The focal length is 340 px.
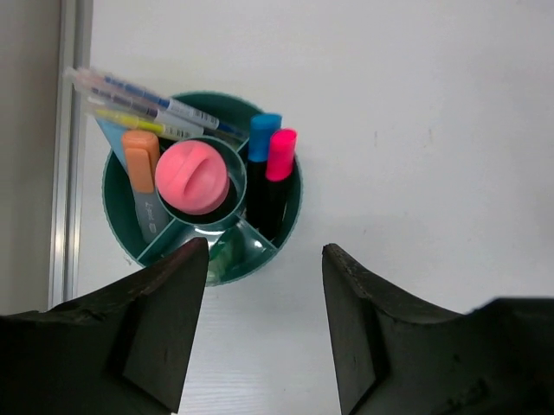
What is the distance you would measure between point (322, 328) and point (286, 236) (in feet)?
0.441

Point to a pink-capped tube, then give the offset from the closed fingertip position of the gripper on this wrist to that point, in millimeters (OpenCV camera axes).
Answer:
[192, 176], offset (-41, -35, 40)

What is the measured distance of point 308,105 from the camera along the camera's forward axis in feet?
1.208

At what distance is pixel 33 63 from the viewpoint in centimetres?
35.0

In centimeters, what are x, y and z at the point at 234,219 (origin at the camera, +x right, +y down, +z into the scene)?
(-3.0, 0.6, 23.8)

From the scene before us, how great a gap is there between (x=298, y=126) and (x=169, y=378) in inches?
11.92

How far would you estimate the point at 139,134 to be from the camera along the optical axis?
0.715 feet

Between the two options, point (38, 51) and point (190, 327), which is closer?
point (190, 327)

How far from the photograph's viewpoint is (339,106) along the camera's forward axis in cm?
37.2

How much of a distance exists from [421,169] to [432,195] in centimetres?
3.2

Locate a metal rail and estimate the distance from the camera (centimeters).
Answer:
(65, 173), 34.8 centimeters

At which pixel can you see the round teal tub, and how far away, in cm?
[286,220], 28.4 cm

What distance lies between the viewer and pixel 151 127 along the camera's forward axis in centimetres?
22.8

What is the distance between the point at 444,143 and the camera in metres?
0.381

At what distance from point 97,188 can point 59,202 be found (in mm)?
50

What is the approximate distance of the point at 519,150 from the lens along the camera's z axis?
1.278 feet

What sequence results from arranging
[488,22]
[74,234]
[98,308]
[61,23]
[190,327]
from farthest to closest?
[488,22]
[61,23]
[74,234]
[190,327]
[98,308]

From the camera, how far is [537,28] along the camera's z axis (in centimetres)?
40.8

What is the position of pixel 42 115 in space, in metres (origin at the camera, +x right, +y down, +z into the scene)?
(-0.247, -0.100, 0.354)

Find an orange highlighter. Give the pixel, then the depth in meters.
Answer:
(143, 177), 0.230 meters

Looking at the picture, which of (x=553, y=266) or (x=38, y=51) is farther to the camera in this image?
(x=553, y=266)
